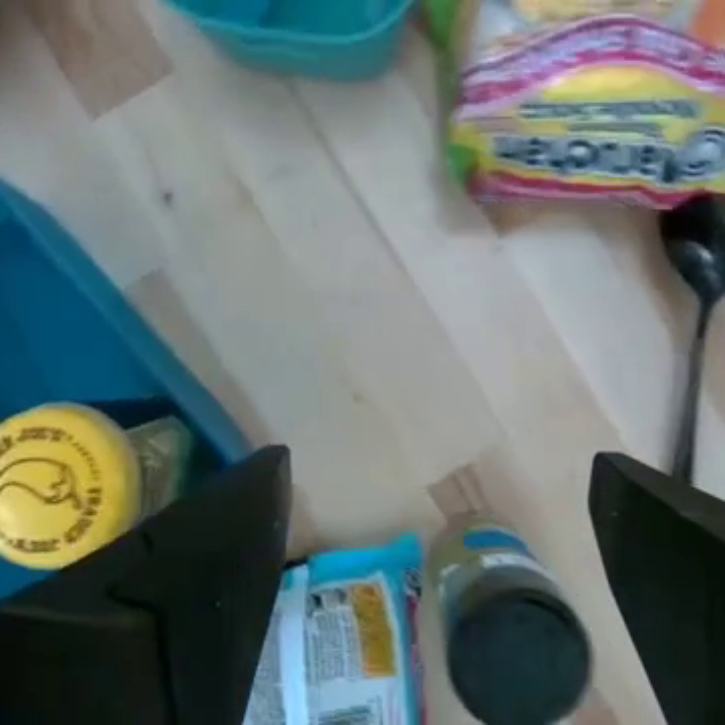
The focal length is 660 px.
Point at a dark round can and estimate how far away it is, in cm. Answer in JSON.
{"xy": [518, 655], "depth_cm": 19.4}
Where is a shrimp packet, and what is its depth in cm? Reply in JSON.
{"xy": [609, 91], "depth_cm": 25.5}
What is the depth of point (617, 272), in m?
0.30
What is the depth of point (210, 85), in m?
0.30
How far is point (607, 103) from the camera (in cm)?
25.6
